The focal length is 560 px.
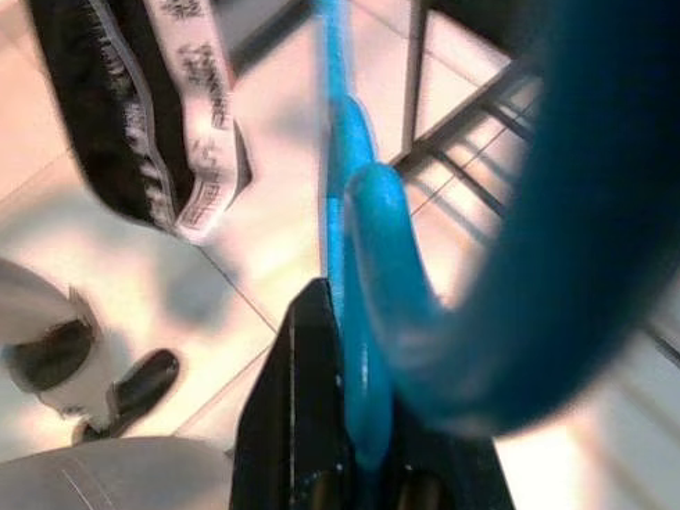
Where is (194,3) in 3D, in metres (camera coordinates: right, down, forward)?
(-0.066, -0.116, 0.246)

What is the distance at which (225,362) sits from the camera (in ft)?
2.738

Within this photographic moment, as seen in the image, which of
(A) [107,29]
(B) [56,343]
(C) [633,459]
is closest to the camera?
(A) [107,29]

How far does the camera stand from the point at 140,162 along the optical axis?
0.936ft

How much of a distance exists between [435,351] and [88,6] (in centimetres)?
25.2

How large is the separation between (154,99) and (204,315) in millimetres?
631

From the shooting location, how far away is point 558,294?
6.2cm

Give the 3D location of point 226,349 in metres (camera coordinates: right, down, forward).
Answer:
(-0.170, 0.140, 0.842)

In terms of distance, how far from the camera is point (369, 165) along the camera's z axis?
0.077 metres

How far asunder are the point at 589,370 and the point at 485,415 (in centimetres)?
1.3

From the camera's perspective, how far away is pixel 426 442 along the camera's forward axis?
73 mm

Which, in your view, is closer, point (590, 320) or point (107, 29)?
point (590, 320)

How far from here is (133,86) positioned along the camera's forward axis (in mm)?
264

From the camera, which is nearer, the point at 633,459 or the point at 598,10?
the point at 598,10

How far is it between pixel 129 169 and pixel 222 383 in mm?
586

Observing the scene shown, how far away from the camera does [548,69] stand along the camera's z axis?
0.205 feet

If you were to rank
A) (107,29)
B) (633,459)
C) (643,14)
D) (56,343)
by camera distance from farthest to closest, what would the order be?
(633,459) > (56,343) > (107,29) > (643,14)

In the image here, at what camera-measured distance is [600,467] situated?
0.744 metres

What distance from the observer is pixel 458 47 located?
1.024m

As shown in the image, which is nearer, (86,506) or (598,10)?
(598,10)

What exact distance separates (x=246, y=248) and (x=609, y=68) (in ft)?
2.834

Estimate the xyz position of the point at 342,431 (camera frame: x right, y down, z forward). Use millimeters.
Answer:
(0, 22, 71)
